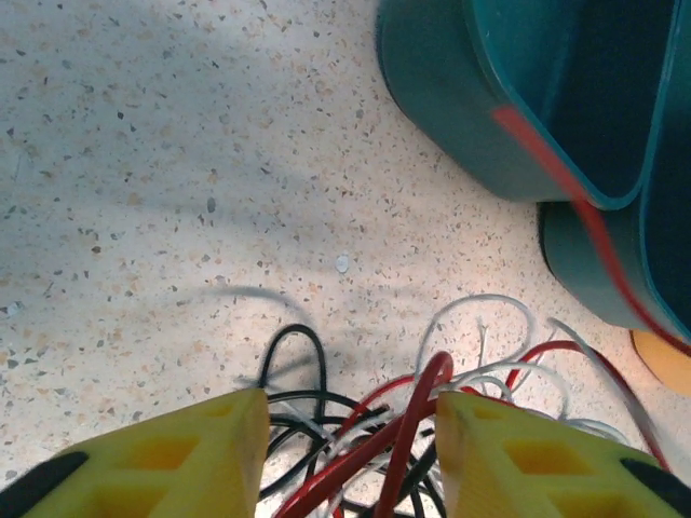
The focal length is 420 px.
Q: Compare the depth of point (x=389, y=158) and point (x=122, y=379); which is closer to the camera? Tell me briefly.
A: Looking at point (x=389, y=158) and point (x=122, y=379), what sits nearer the lens is point (x=122, y=379).
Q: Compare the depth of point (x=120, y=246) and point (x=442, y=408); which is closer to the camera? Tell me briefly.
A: Looking at point (x=120, y=246) and point (x=442, y=408), what sits nearer the lens is point (x=442, y=408).
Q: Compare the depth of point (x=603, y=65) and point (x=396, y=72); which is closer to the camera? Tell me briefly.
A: Looking at point (x=603, y=65) and point (x=396, y=72), what sits nearer the lens is point (x=396, y=72).
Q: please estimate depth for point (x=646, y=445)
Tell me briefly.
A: From the viewpoint of this photo, point (x=646, y=445) is 38.6 centimetres away.
